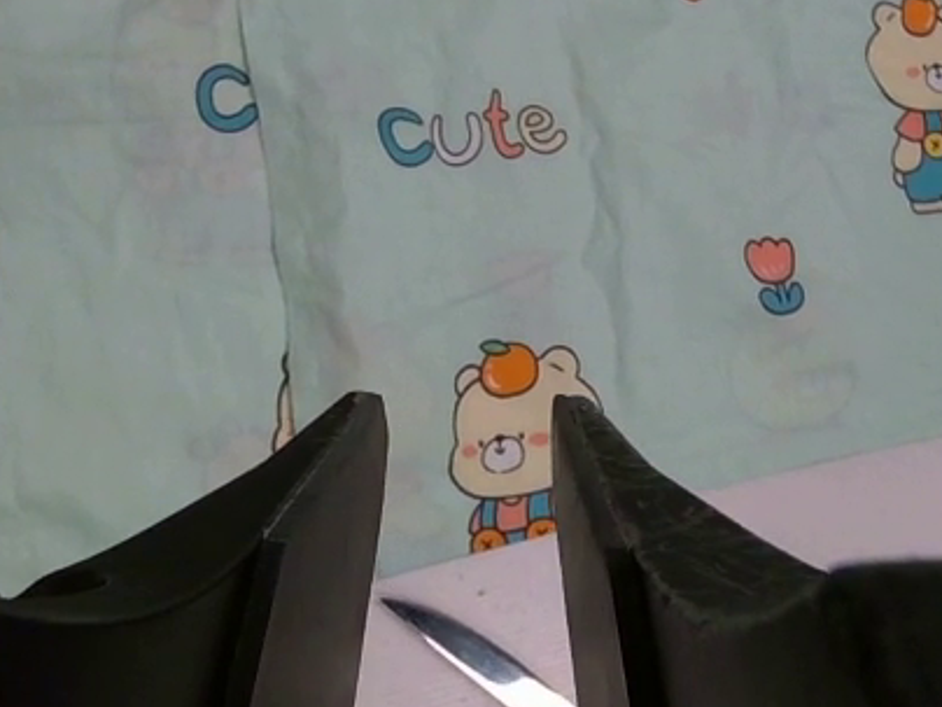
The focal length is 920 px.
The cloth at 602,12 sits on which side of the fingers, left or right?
right

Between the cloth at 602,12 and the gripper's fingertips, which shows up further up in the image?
the cloth at 602,12

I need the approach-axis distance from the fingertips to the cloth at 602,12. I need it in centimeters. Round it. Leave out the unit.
29

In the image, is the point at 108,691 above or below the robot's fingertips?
below

